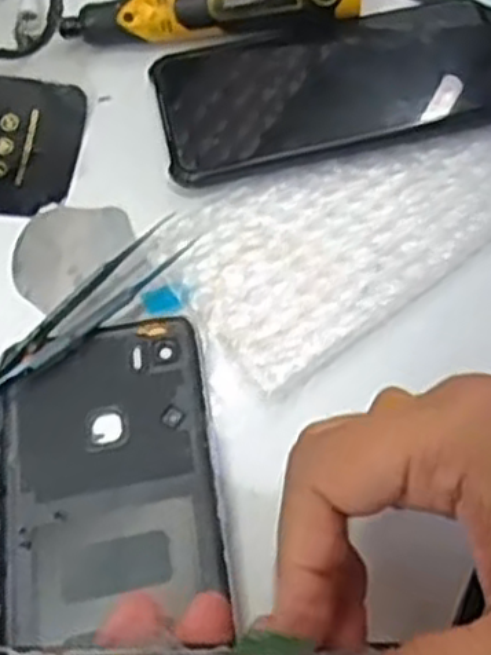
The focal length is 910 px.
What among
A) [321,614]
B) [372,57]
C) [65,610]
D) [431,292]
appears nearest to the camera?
[321,614]

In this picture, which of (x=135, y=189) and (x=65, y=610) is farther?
(x=135, y=189)

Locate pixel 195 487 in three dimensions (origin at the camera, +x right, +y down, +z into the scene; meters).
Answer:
(-0.017, 0.056, 0.341)

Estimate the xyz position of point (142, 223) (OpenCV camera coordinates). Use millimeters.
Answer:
(-44, -45, 392)

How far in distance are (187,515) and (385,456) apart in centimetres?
11.8

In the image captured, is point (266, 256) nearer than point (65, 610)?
No

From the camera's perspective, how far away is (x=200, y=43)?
1.410 feet

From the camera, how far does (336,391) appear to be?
0.356m

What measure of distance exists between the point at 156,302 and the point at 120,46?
14.3 centimetres

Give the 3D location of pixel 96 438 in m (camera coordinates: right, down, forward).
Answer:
(-0.055, 0.040, 0.356)

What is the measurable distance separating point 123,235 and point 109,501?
11.1cm

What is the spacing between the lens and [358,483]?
0.240 metres

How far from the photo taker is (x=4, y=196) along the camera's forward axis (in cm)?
40.6

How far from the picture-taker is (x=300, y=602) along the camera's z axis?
0.245 metres

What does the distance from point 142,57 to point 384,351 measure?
0.191 metres

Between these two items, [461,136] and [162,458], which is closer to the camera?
[162,458]

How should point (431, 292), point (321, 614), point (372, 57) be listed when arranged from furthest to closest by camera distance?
point (372, 57), point (431, 292), point (321, 614)

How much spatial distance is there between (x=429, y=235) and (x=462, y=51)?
0.101 meters

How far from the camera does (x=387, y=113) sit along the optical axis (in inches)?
15.65

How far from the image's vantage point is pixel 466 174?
38.7cm

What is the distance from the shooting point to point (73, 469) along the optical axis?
0.351m

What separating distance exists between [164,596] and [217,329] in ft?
0.321

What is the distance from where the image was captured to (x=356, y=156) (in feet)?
1.292
